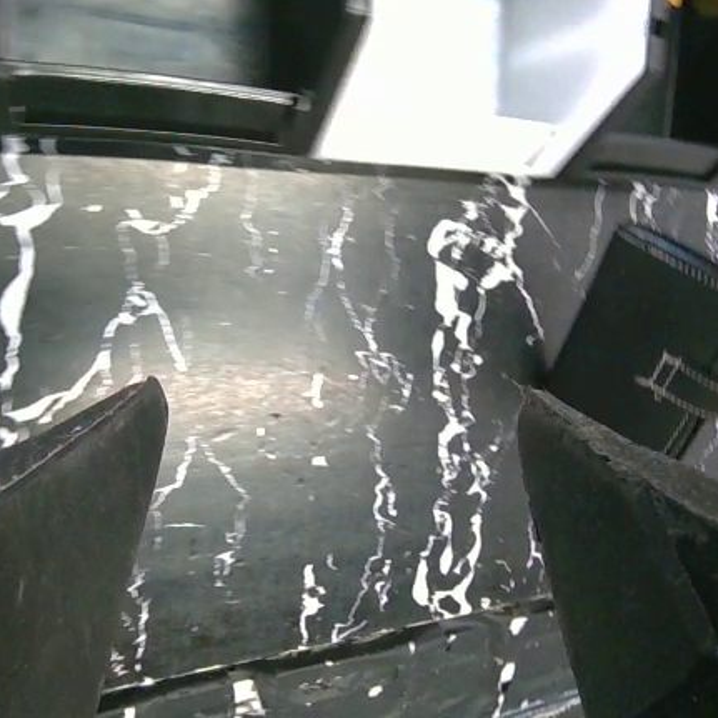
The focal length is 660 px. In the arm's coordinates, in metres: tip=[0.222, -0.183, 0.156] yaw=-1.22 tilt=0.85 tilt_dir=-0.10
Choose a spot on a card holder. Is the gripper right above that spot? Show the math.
Card holder: at (663, 310)
Where the gripper would land: (193, 329)
Gap right in the image ≈ 0.193 m
Gap up in the image ≈ 0.007 m
Image right, in the arm's axes = (cos(yaw), sin(yaw)) = (cos(-1.22), sin(-1.22)) = (0.344, -0.939)
Image up, in the arm's axes = (-sin(yaw), cos(yaw)) = (0.939, 0.344)
Move = gap right · image right + gap up · image up = 0.193 · (0.344, -0.939) + 0.007 · (0.939, 0.344) = (0.073, -0.179) m
New position = tip + move = (0.222, -0.183) + (0.073, -0.179) = (0.295, -0.362) m
Distance to move = √(0.073² + (-0.179)²) = 0.193 m
Lined up (within 0.02 m)? 0.193 ≥ 0.02, so no
